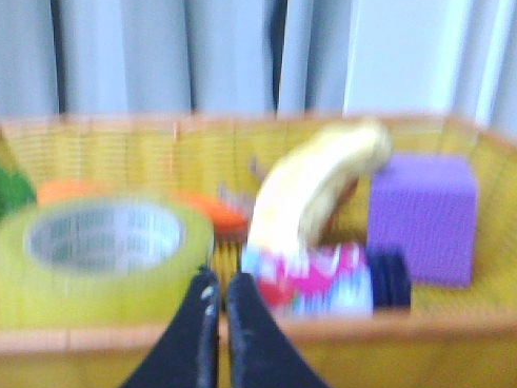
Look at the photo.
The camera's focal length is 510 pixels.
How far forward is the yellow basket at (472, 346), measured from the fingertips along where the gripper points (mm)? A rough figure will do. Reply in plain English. About 53 millimeters.
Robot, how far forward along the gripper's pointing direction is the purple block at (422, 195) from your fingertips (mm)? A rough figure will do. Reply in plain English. Around 181 millimeters to go.
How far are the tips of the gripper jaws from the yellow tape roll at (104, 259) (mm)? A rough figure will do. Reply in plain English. Approximately 211 millimeters.
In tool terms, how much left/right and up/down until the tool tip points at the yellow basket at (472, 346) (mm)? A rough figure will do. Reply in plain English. 92 millimeters to the right and 54 millimeters down should do it.
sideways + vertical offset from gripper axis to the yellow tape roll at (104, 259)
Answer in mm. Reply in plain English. In the end effector's frame, pointing the fingers straight at the yellow tape roll at (104, 259) calls for a shift of 67 millimeters to the left and 91 millimeters down.
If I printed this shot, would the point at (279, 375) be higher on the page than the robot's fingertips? No.
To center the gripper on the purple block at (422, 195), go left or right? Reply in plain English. Right, as far as I can tell.
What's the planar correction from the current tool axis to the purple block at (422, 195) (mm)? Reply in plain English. To line the gripper up with the purple block at (422, 195) in its own frame, it should move 123 millimeters to the right and 51 millimeters down.
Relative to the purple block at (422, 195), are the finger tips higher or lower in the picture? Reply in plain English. The finger tips are lower in the picture.
